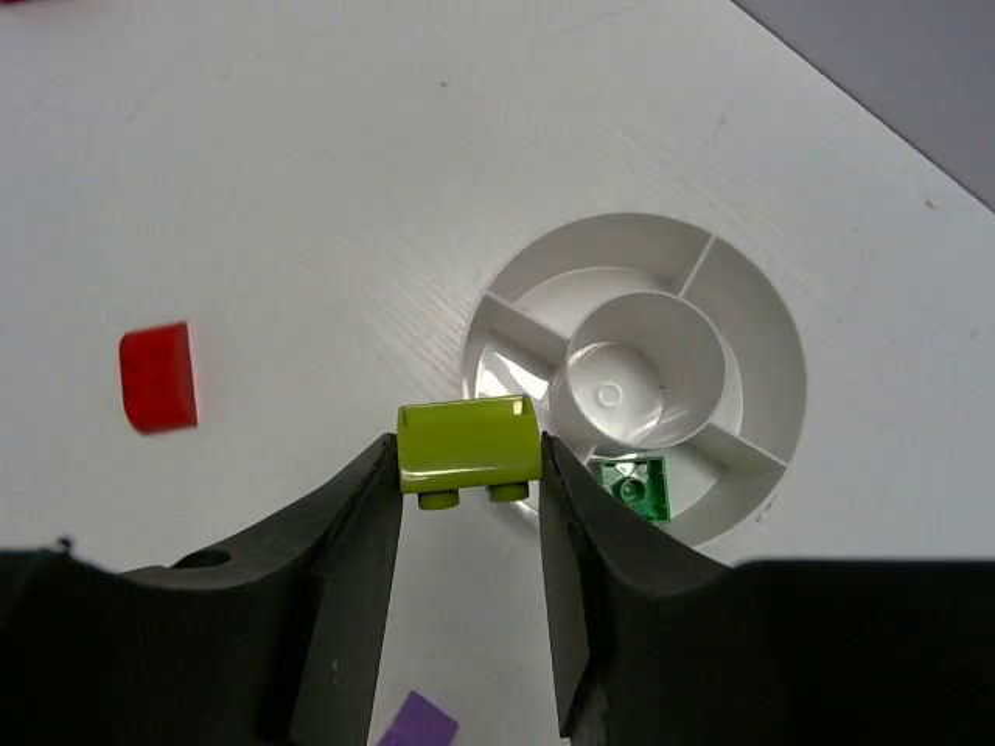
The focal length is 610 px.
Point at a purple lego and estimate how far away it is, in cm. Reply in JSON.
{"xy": [420, 723], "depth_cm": 31.4}
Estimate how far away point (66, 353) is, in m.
0.361
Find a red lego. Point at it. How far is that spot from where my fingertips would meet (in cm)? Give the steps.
Where the fingertips would meet: pixel (472, 450), depth ≈ 14.9 cm
Red lego: pixel (157, 372), depth ≈ 33.8 cm
Ahead = object depth - fingertip depth = 33.8 - 14.9 = 18.9 cm
Right of the fingertips ≈ -18.4 cm
Down from the fingertips ≈ -2.2 cm
Distance = √(ahead² + right² + down²) = √(18.9² + (-18.4)² + (-2.2)²) = 26.5 cm
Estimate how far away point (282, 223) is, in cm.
36.9
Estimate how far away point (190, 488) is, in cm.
34.7
